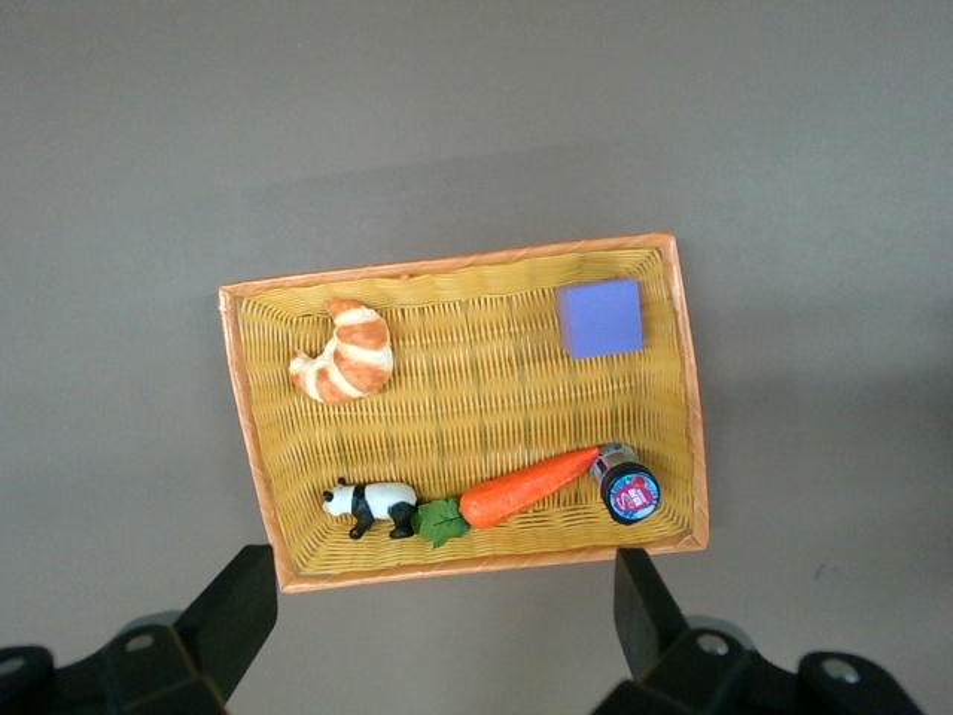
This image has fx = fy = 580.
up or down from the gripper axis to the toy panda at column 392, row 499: down
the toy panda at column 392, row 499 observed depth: 54.4 cm
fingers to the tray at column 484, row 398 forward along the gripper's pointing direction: 39.8 cm
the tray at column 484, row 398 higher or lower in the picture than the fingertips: higher
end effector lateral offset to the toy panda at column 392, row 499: left: 7.4 cm
